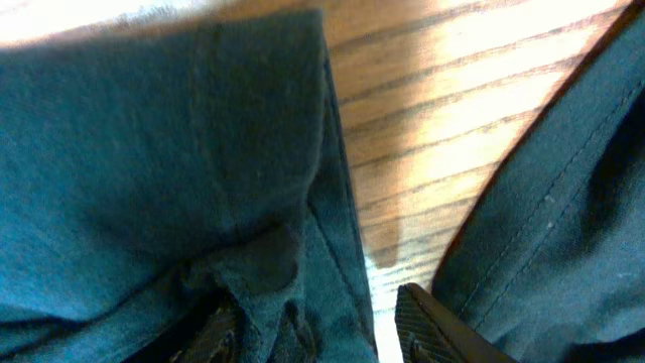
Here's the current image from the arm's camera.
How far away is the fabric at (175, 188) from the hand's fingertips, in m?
0.050
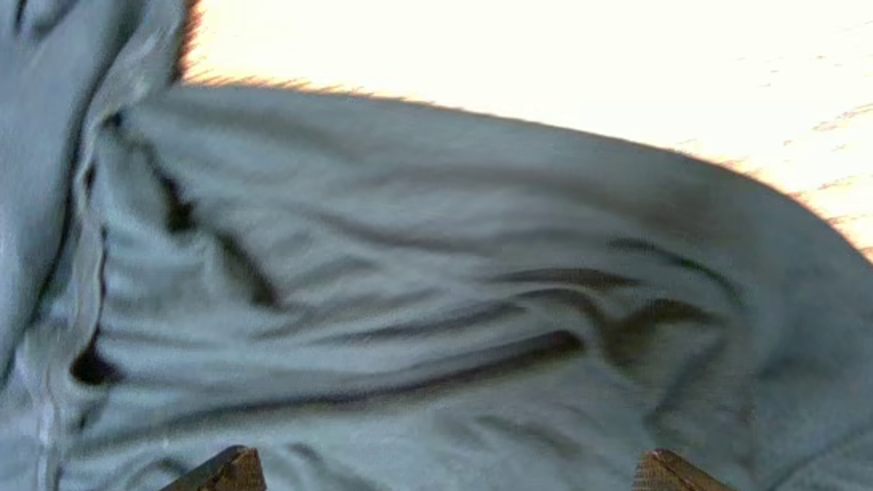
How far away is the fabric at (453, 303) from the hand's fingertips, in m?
0.117
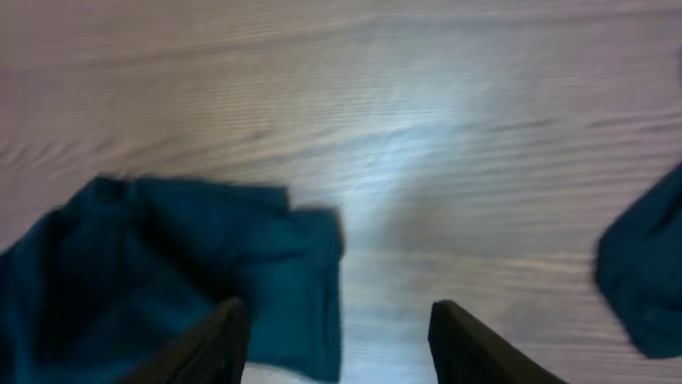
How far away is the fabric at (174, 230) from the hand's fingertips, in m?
0.318
